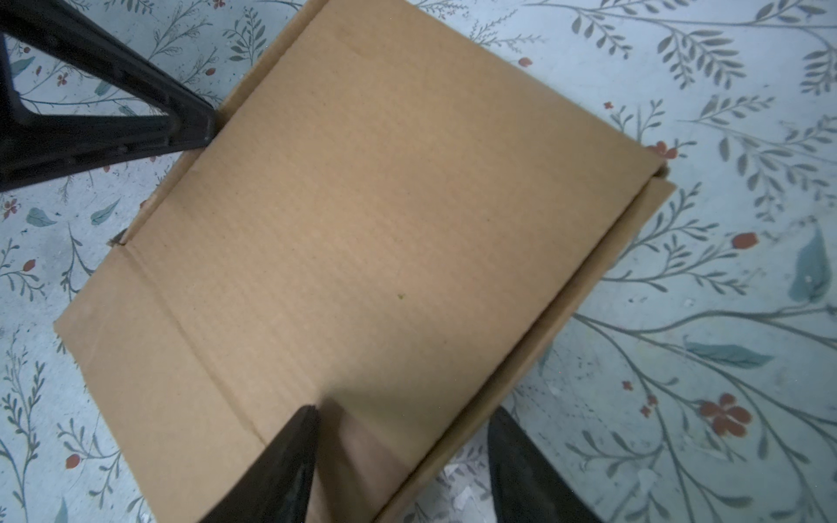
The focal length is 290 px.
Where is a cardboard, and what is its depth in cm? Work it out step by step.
Position in the image: (358, 262)
Edges: (182, 157), (495, 407)
Apparent span = sqrt((495 - 182)^2 + (407 - 157)^2) = 401 px
True span ≈ 15.6 cm
Distance = focal length * true span / apparent span = 290 * 15.6 / 401 = 11.3 cm
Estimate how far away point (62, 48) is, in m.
0.090
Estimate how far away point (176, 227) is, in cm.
12.3
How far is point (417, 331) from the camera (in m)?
0.095
